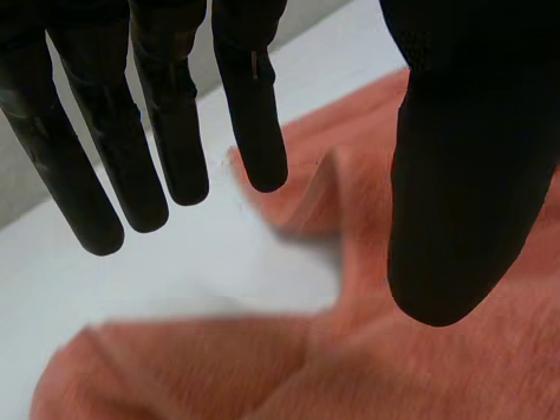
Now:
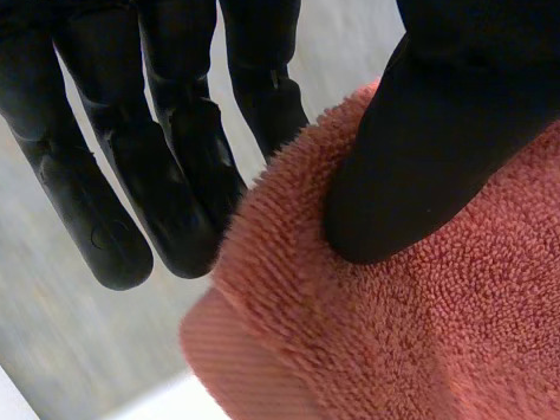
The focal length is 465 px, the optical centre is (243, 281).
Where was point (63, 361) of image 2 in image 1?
out of view
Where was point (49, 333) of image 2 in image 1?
out of view
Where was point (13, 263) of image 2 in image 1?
out of view
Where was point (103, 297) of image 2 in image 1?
out of view
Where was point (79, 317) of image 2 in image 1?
out of view
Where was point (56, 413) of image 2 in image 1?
out of view
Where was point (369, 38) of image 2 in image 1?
out of view
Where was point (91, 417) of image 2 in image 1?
out of view
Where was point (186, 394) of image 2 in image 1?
out of view
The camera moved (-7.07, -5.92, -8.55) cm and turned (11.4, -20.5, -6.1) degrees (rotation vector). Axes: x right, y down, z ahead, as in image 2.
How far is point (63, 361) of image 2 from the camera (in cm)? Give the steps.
In image 1: out of view, so can't triangulate
Depth ≈ 68.2 cm
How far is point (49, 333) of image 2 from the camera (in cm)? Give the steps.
In image 1: out of view, so can't triangulate
Depth ≈ 67.0 cm
